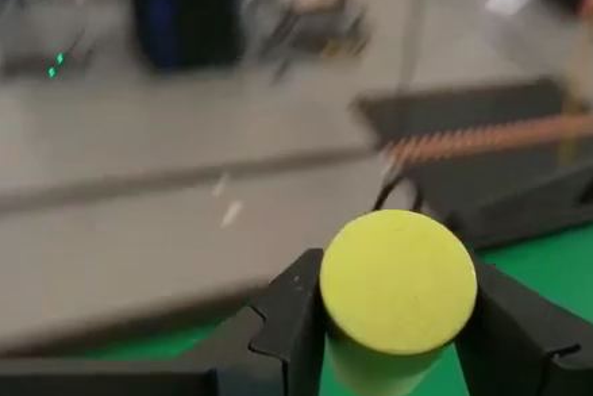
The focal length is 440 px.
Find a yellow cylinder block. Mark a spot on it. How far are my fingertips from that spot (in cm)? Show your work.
Where the fingertips would meet: at (388, 273), depth ≈ 11.0 cm
Yellow cylinder block: at (395, 287), depth ≈ 8.0 cm
Ahead = object depth - fingertip depth = 8.0 - 11.0 = -3.0 cm
Right of the fingertips ≈ -0.1 cm
Down from the fingertips ≈ -0.3 cm
Straight-line distance = sqrt(ahead^2 + right^2 + down^2) = sqrt((-3.0)^2 + (-0.1)^2 + (-0.3)^2) = 3.0 cm
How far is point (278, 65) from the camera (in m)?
2.414
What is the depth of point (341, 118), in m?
2.131
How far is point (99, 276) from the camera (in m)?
1.277
